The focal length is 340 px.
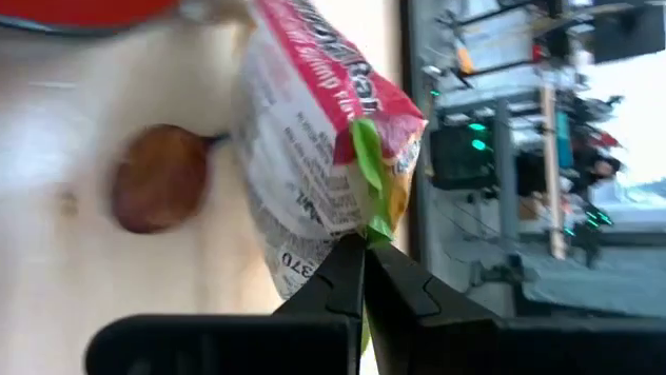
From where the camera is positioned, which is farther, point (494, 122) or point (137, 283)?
point (494, 122)

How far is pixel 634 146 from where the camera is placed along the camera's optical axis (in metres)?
3.046

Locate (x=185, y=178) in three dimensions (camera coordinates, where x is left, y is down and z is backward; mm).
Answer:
(72, -4, -167)

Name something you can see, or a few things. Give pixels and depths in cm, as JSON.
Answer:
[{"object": "crinkly noodle packet", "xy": [322, 155], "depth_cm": 9.8}]

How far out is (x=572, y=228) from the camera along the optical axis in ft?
9.006

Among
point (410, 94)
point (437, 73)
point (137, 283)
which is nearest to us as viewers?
point (137, 283)

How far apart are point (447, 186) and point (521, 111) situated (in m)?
0.853

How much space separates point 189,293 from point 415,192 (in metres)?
0.264

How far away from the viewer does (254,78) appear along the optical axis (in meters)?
0.123

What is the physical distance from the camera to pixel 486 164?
8.801 ft

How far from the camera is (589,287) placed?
3.499 metres

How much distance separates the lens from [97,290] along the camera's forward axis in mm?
138

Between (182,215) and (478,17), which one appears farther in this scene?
(478,17)

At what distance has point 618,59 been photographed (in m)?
2.610

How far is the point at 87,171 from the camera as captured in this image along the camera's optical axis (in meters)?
0.138

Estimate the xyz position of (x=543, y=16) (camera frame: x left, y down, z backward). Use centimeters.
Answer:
(-174.9, -142.5, -283.0)

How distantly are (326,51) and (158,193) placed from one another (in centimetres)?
10.1

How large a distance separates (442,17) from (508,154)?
4.868 feet
